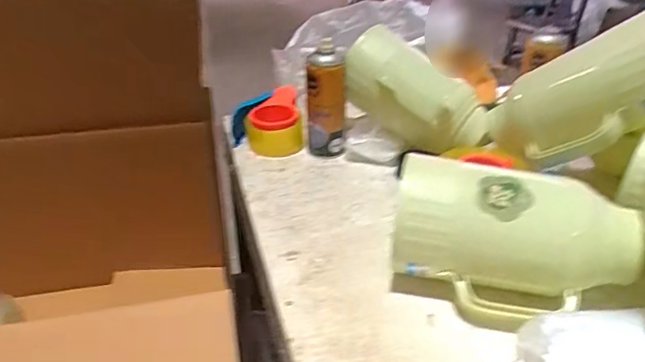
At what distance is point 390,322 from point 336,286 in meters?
0.077

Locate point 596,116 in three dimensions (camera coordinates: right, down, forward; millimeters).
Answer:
(344, -81, 670)

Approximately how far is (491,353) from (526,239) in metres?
0.117

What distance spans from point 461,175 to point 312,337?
0.738 feet

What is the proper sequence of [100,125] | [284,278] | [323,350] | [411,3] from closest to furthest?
[323,350] < [284,278] < [100,125] < [411,3]

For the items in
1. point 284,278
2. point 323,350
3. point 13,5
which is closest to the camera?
point 323,350

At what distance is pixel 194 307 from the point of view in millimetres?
520

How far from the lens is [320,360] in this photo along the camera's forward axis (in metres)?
0.517

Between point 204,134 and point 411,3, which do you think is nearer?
point 204,134

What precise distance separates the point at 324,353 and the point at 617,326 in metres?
0.266

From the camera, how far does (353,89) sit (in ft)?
2.640

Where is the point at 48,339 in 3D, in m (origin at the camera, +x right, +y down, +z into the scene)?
(-0.256, 0.148, 0.500)

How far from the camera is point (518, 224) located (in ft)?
1.716

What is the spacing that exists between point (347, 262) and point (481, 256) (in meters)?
0.162

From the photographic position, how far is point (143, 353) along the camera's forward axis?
520mm

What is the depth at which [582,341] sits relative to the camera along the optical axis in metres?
0.459

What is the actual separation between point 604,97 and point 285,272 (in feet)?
1.444

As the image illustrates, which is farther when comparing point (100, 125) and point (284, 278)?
point (100, 125)

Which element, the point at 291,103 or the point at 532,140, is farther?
the point at 291,103

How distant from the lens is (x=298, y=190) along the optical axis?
2.555 ft

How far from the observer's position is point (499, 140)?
2.567 feet

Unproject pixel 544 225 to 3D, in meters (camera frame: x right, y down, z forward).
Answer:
(0.215, 0.043, 0.517)

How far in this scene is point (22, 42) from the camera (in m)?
0.741
